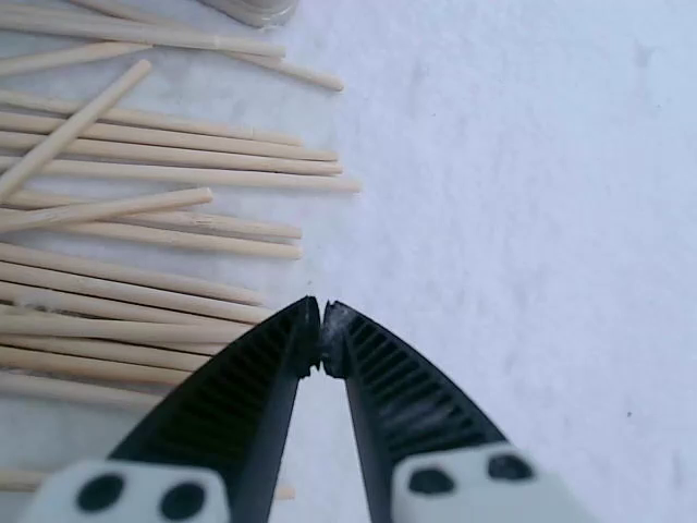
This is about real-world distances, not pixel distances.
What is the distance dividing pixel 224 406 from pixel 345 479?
3.92 inches

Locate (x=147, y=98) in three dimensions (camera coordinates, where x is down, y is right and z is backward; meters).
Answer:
(-0.064, -0.080, -0.205)

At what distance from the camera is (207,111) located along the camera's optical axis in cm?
20.9

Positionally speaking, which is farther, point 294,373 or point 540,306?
point 540,306

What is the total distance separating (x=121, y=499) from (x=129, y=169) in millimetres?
143

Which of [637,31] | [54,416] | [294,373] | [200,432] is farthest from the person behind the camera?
[637,31]

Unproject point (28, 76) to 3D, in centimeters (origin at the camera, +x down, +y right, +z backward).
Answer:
(-6.9, -12.1, -19.1)

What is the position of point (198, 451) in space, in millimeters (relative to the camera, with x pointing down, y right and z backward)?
(34, -25, -86)

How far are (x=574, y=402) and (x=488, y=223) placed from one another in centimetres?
8.6

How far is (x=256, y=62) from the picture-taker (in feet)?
0.71

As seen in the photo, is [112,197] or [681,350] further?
[681,350]

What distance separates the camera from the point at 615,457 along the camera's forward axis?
0.21m

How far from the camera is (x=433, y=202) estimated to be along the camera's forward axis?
226 millimetres

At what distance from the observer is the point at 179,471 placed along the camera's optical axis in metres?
0.08

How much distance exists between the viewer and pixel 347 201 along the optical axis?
0.21 meters

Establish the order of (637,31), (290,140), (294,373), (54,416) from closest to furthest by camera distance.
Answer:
(294,373) < (54,416) < (290,140) < (637,31)

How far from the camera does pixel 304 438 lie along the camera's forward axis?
179mm

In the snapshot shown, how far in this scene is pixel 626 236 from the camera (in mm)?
253

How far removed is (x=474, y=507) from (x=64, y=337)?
0.15 metres

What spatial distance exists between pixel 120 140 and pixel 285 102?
7.0cm

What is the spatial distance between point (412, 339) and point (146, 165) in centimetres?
12.6

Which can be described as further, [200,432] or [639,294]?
[639,294]

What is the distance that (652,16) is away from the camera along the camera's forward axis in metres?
0.32
